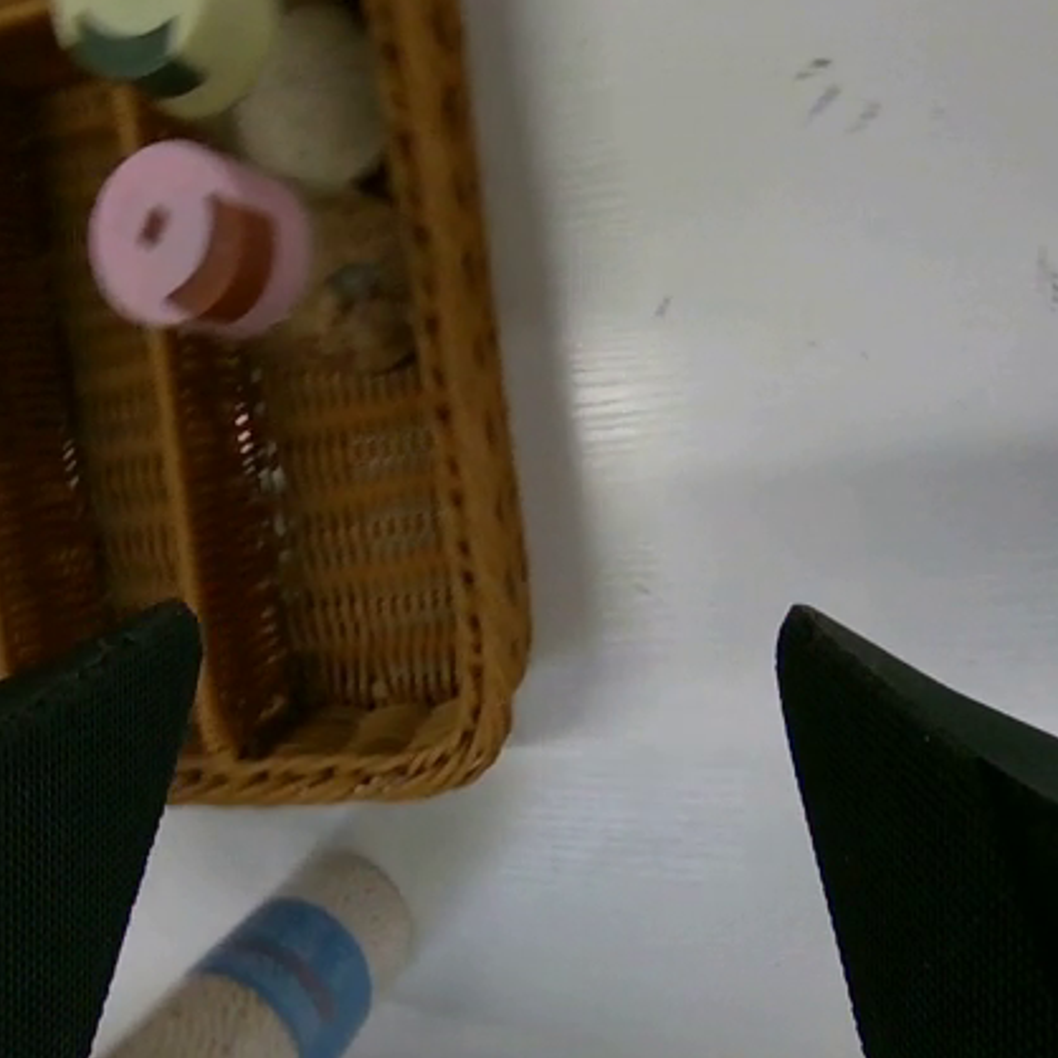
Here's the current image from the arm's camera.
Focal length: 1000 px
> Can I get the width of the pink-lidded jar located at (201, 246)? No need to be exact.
Around 6 cm.
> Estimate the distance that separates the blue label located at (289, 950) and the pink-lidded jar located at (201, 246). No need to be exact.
Around 23 cm.
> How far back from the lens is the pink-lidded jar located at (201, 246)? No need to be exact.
Around 25 cm.
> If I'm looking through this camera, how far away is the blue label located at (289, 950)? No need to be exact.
Around 33 cm.
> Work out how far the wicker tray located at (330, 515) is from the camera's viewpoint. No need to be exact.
Around 37 cm.
